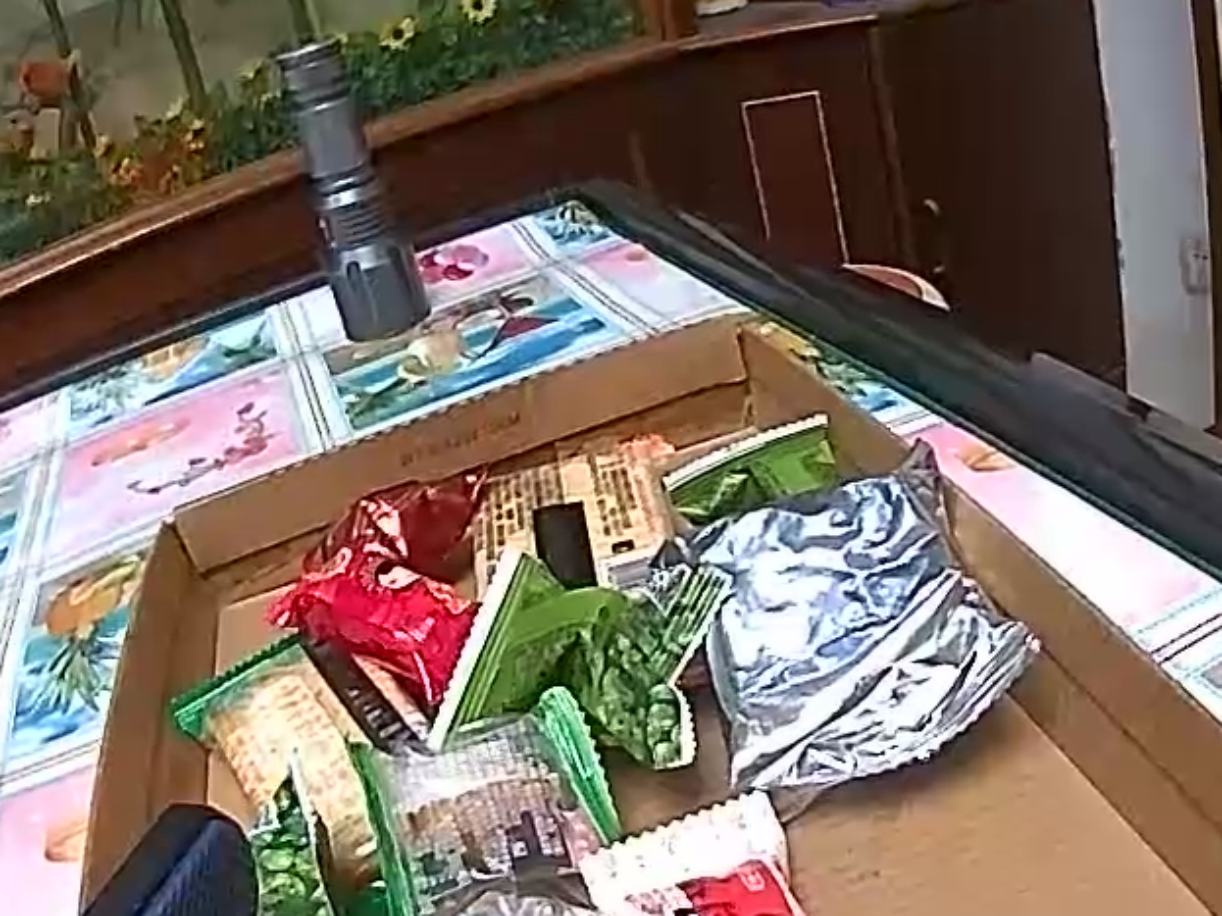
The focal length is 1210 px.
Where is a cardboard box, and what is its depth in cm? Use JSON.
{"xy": [1036, 907], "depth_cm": 21.4}
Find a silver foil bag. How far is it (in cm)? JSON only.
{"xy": [862, 650], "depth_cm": 24.3}
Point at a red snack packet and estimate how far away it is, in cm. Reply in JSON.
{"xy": [371, 597], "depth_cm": 28.4}
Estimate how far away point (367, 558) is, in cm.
29.7
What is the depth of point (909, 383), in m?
0.43
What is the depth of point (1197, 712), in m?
0.20
